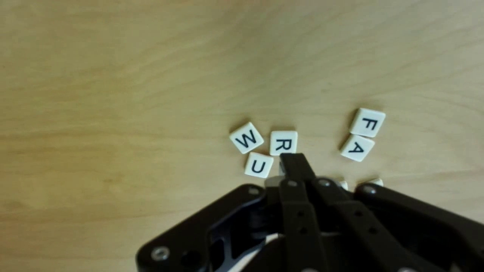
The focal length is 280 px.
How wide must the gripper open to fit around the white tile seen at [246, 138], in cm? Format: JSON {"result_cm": 1.9}
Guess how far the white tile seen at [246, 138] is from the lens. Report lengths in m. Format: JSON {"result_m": 0.193}
